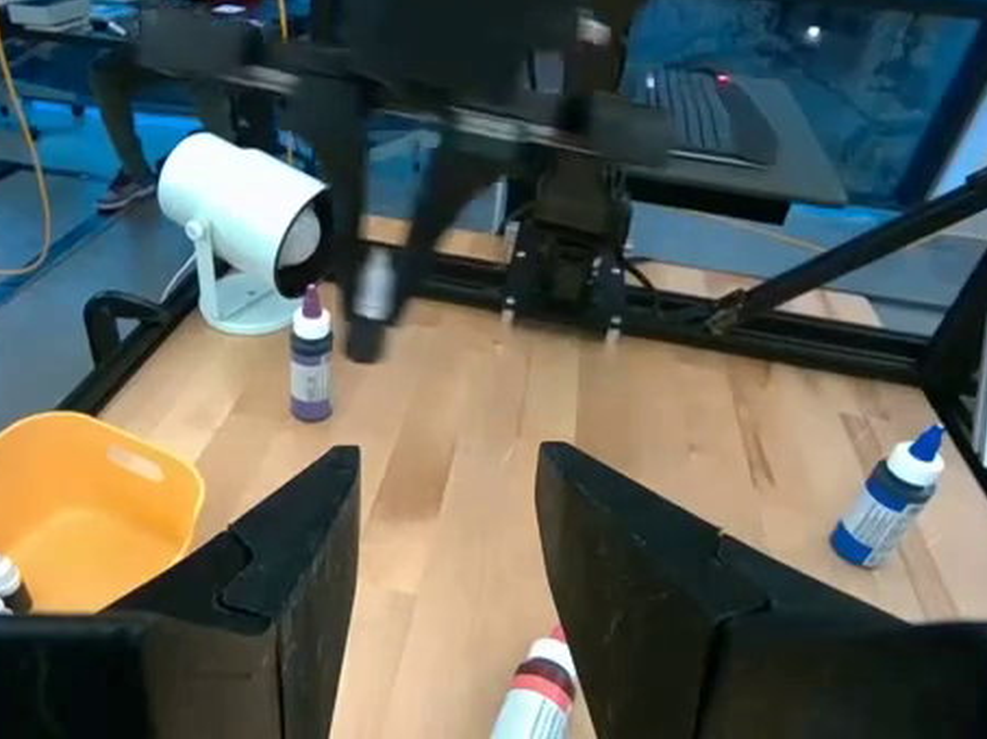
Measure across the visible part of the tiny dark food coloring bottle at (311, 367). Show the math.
Physical size ≈ 11.2 cm
Edges: (311, 287), (311, 420)
Apparent size = 420 − 287 = 133 px
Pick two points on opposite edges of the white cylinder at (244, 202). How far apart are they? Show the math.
Physical size ≈ 10.3 cm
Edges: (218, 256), (269, 154)
Apparent size = √((269 − 218)² + (256 − 154)²) = 114 px
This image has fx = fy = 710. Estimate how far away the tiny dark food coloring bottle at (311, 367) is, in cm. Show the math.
Depth = focal length × physical size / apparent size = 710 × 11.2 / 133 = 59.8 cm
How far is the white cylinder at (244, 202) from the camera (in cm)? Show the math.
Depth = focal length × physical size / apparent size = 710 × 10.3 / 114 = 64.1 cm
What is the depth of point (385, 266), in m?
0.273
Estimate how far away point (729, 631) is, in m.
0.057
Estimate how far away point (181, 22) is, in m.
0.227
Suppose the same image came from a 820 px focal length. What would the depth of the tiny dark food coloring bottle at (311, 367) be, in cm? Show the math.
Depth = focal length × physical size / apparent size = 820 × 11.2 / 133 = 69.1 cm
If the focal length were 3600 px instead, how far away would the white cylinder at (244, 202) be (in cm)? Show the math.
Depth = focal length × physical size / apparent size = 3600 × 10.3 / 114 = 325.3 cm
